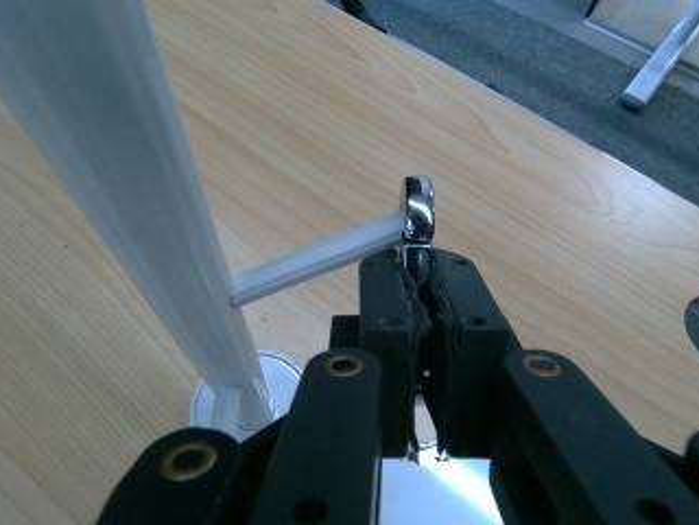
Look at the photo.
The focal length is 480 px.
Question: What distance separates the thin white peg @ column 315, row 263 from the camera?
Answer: 4.1 in.

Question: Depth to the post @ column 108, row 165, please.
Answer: 2.7 in.

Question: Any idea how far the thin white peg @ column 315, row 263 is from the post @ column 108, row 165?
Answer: 1.9 in.

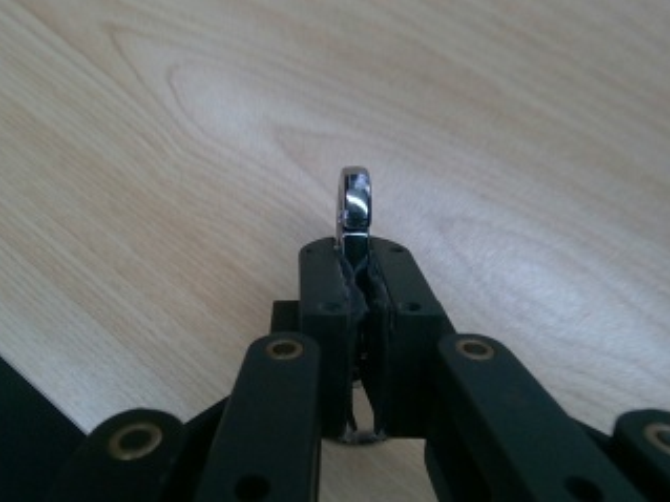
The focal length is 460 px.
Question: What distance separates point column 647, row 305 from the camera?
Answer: 4.9 in.

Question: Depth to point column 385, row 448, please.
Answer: 4.6 in.

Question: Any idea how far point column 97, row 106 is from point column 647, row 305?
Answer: 6.8 in.

